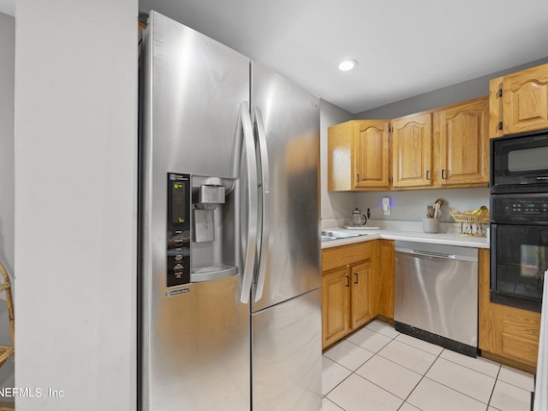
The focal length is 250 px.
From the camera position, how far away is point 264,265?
1081mm

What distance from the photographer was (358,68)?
231cm

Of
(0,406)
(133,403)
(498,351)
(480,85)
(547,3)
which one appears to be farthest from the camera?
(480,85)

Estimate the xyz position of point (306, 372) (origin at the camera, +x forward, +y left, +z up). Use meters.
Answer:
(1.40, -0.18, -0.93)

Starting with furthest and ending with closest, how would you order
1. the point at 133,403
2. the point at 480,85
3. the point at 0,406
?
the point at 480,85 > the point at 0,406 > the point at 133,403

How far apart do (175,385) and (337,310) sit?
4.99ft

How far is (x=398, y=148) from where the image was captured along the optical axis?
2815 millimetres

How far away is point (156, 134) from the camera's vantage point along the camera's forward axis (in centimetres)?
87

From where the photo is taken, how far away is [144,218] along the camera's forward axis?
90 centimetres

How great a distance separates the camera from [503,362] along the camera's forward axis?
197 centimetres

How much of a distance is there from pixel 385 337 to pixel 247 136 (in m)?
2.32

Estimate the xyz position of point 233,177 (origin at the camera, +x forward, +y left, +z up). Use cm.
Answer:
(107, 18, 12)

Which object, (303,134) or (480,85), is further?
(480,85)

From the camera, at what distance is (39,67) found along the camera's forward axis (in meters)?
0.75

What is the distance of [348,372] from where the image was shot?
6.17ft

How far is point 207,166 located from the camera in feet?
3.27

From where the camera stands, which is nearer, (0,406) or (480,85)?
(0,406)

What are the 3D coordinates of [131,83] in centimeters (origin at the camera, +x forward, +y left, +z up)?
(90, 52, 45)

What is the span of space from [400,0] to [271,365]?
7.12 feet

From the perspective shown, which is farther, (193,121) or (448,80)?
(448,80)

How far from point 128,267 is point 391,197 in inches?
118

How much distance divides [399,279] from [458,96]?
6.50 feet

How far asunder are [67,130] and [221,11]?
128 centimetres
